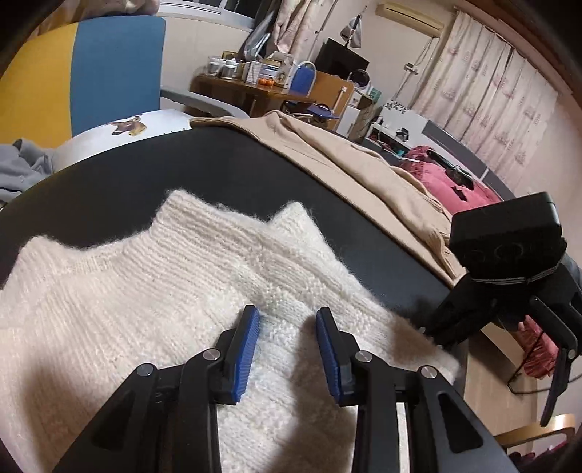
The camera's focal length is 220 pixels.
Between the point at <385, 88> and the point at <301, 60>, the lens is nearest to the point at <301, 60>.
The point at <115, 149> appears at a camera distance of 0.8 ft.
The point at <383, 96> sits 7.2 ft from the camera.
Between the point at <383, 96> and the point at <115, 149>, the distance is 10.2 ft.
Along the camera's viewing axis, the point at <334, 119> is 6.0 ft out.
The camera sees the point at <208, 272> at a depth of 0.4 ft.
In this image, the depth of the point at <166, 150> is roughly 0.9 ft.
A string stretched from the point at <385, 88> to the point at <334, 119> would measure 4.0 ft.
